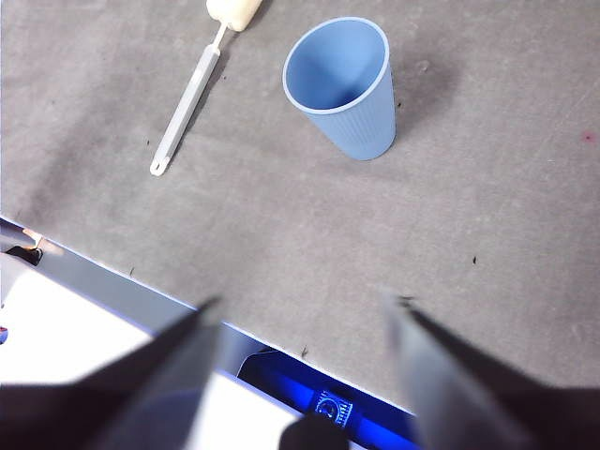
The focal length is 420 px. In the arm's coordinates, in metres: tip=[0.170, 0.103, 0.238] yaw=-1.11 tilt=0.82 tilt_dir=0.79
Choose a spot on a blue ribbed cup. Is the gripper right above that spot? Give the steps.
Blue ribbed cup: at (336, 69)
Where the gripper would land: (400, 362)
Offset right in the image ≈ -0.027 m
Offset up in the image ≈ 0.237 m
Image right, in the arm's axes = (cos(yaw), sin(yaw)) = (cos(-1.11), sin(-1.11)) = (0.445, -0.896)
Image up, in the arm's axes = (-sin(yaw), cos(yaw)) = (0.896, 0.445)
Move = offset right × image right + offset up × image up = -0.027 × (0.445, -0.896) + 0.237 × (0.896, 0.445) = (0.200, 0.130) m
New position = tip + move = (0.170, 0.103) + (0.200, 0.130) = (0.370, 0.233) m
Distance to move = √(0.200² + 0.130²) = 0.239 m
Lined up (within 0.02 m)? 0.239 ≥ 0.02, so no
